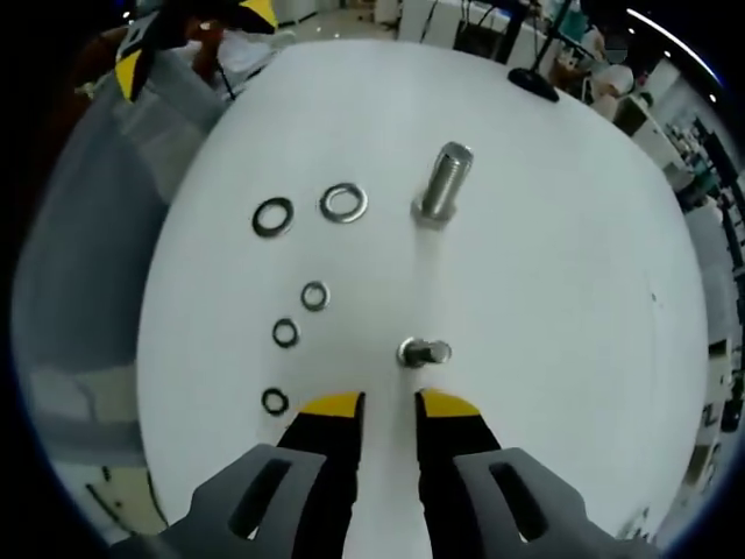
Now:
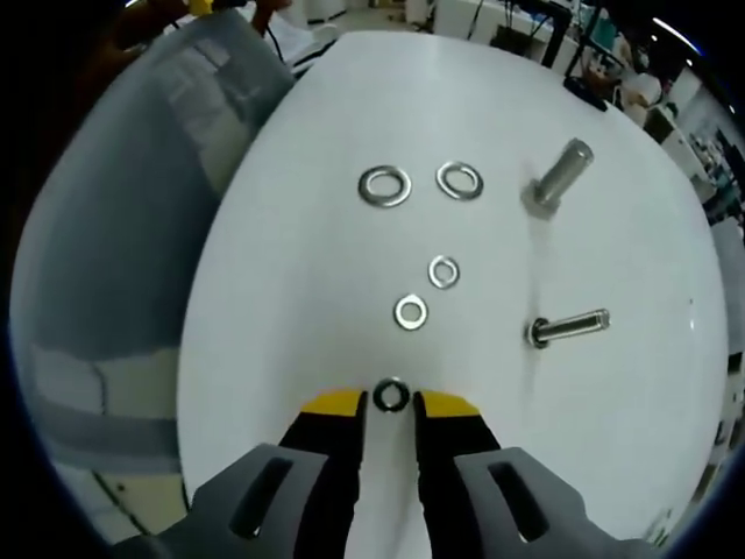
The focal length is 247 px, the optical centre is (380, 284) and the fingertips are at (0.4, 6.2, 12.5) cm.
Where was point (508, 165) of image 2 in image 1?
[403, 177]
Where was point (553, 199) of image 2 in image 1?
[441, 209]
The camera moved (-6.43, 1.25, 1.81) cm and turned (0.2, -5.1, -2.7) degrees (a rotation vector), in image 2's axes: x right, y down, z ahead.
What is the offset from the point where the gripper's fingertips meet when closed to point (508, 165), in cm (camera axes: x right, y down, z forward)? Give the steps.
In image 1: (403, 177)
Lens distortion: too large to triangulate
Depth ~ 16.7 cm
Right of the camera ~ 10.5 cm
Down from the camera ~ -9.7 cm
From the fingertips = (right, down, depth) - fingertips = (10.5, -9.7, 16.7) - (0.4, 6.2, 12.5) = (10.1, -15.9, 4.2) cm
Between the fingers? no
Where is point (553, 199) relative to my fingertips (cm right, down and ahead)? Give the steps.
In image 1: (441, 209)
Lens distortion: too large to triangulate
Depth ~ 13.7 cm
Right of the camera ~ 12.3 cm
Down from the camera ~ -6.0 cm
From the fingertips = (right, down, depth) - fingertips = (12.3, -6.0, 13.7) - (0.4, 6.2, 12.5) = (11.9, -12.2, 1.2) cm
Between the fingers? no
